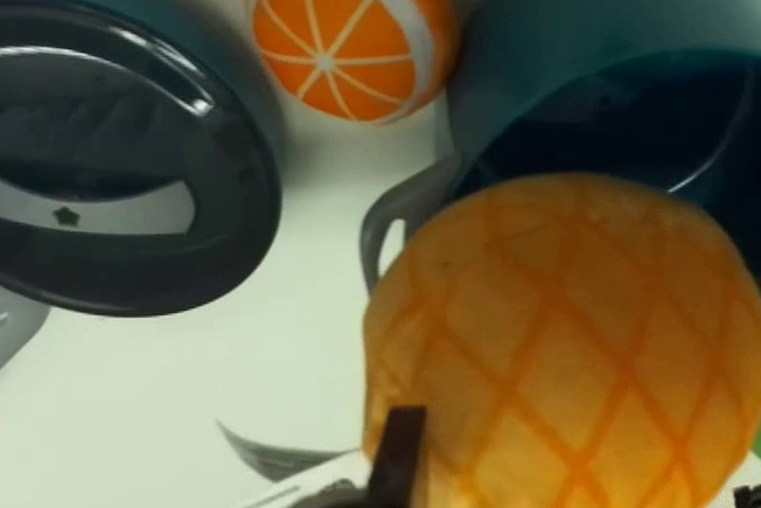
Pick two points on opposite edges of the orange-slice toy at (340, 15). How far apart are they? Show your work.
Real span: about 5.1 cm
Edge pixels: (249, 15), (453, 15)
Span in pixels = 453 - 249 = 204 px
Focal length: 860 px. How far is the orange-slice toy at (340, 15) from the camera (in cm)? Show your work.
Depth = focal length * real span / span in pixels = 860 * 5.1 / 204 = 21.5 cm
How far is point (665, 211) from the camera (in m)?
0.18
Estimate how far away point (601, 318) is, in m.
0.16
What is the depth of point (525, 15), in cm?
21.5
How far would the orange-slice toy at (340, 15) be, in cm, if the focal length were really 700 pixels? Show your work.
Depth = focal length * real span / span in pixels = 700 * 5.1 / 204 = 17.5 cm
